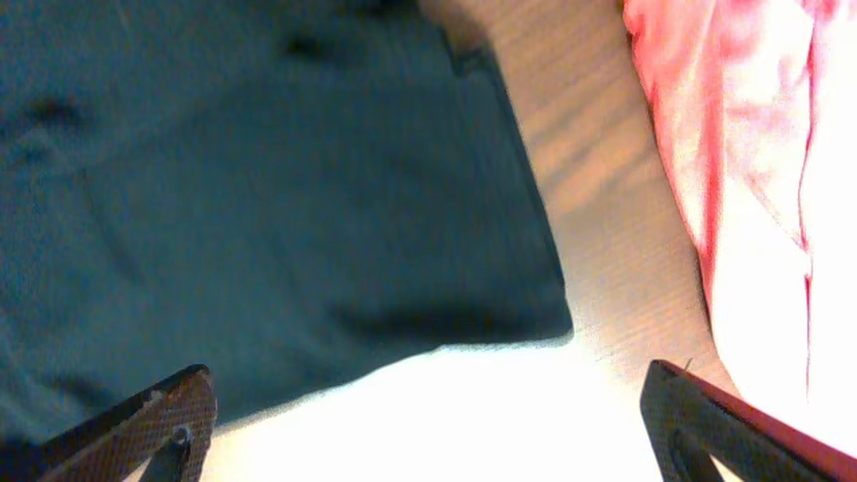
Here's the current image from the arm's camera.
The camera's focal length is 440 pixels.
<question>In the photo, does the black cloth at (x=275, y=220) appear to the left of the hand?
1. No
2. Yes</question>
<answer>2</answer>
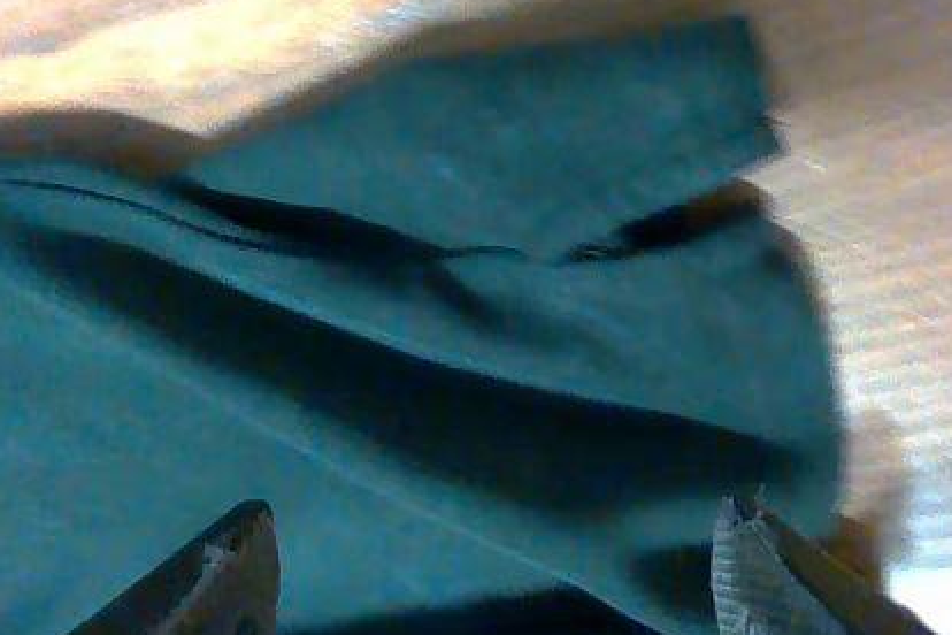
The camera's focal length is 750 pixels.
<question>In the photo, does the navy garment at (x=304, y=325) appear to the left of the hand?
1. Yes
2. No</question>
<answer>1</answer>
